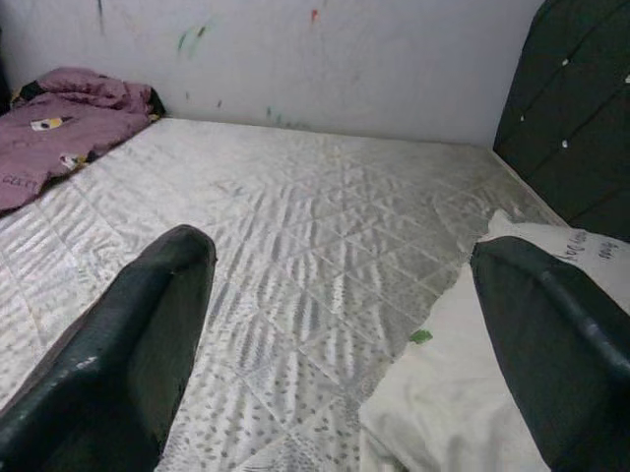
Operator: For this image, determine the depth of the spot at (303, 173). Roughly is fine.
Robot: Depth: 114 centimetres.
Operator: What is the distance between the camera and the spot at (265, 244)? Roughly is fine.
Robot: About 82 centimetres from the camera.
Operator: Let me know the depth of the spot at (514, 245). Roughly is fine.
Robot: That's 9 centimetres.
Operator: From the spot at (303, 173), how far is the spot at (265, 244)? Roughly is fine.
Robot: 38 centimetres or so.
Operator: Please give distance of the spot at (85, 127) from the spot at (514, 245). Roughly is fine.
Robot: Close to 141 centimetres.
Operator: Is the spot at (427, 172) nearer the camera than the spot at (252, 346) is? (Y/N)
Robot: N
Operator: What's the distance between the spot at (476, 274) and the spot at (427, 172)? Roughly is fine.
Robot: About 117 centimetres, straight-line.
Operator: Which has the larger distance to the camera, the spot at (476, 274) or the spot at (85, 127)?
Robot: The spot at (85, 127) sits farther back.
